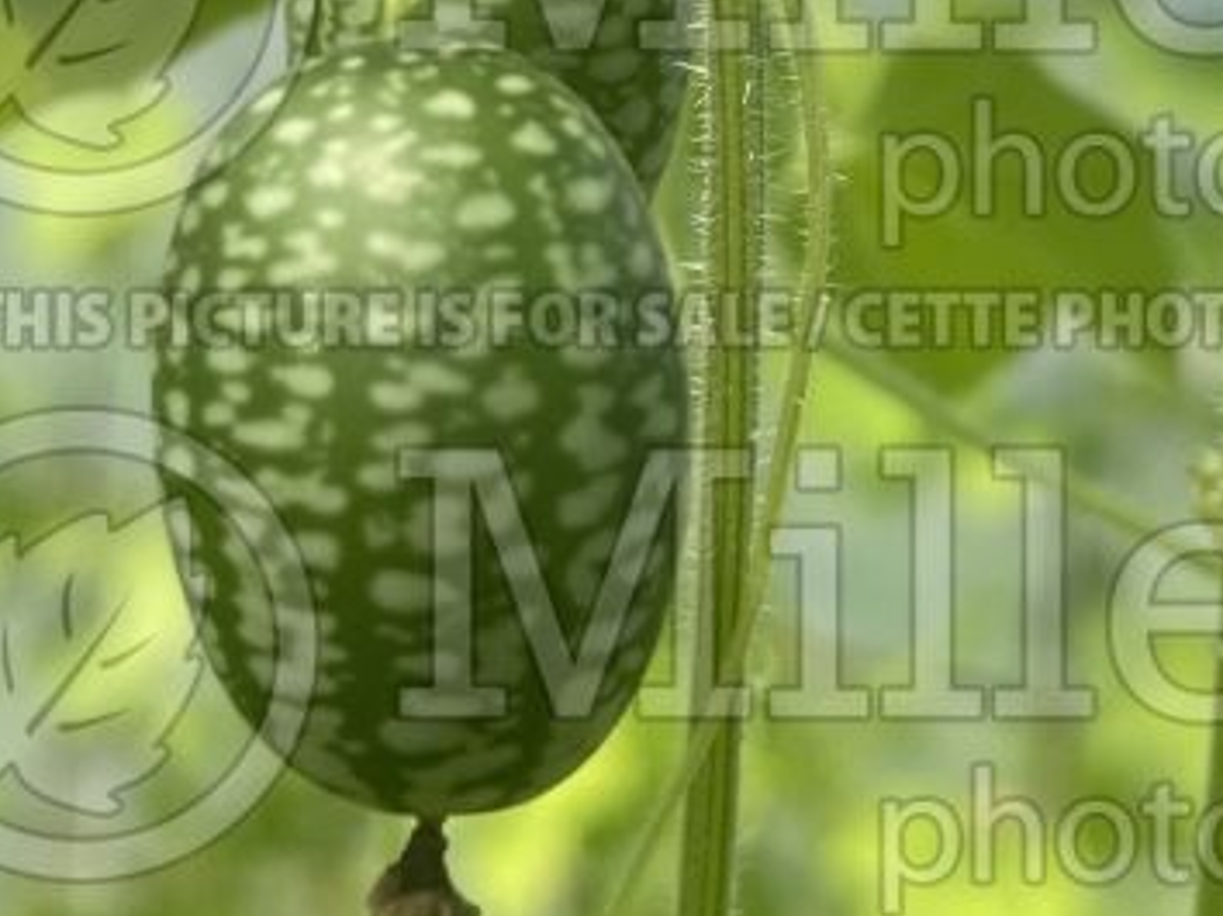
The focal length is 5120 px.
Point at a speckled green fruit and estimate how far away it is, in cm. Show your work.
Position in the image: (423, 426)
Edge pixels: (395, 46), (443, 814)
Apparent span = √((443 - 395)² + (814 - 46)²) = 769 px
True span ≈ 2.6 cm
Distance from the camera = focal length · true span / apparent span = 5120 · 2.6 / 769 = 17.3 cm
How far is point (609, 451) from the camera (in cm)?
17.4
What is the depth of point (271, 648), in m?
0.17
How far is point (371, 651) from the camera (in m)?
0.17
